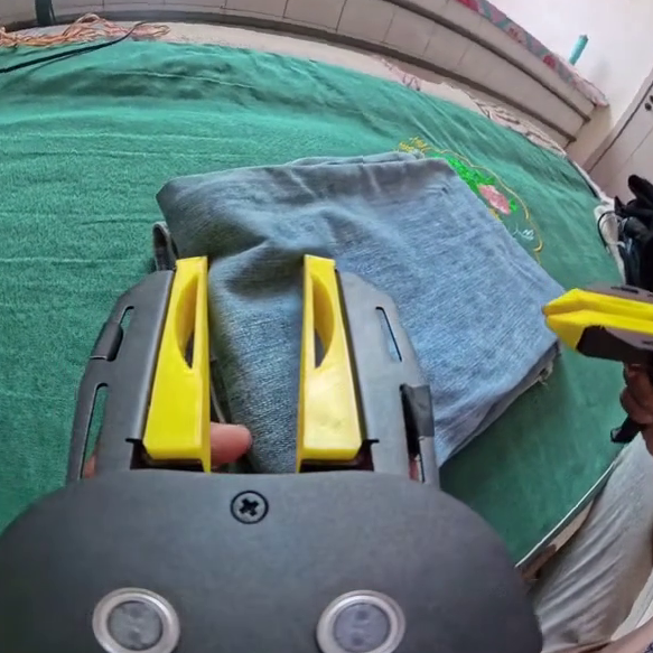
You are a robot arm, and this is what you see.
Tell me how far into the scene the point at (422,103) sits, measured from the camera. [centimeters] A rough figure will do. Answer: 55cm
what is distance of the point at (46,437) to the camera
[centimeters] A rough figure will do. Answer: 14cm
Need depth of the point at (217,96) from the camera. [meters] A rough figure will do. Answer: 0.36m
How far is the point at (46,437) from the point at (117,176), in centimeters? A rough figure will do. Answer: 25cm
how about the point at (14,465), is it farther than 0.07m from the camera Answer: yep
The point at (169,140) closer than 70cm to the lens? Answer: yep
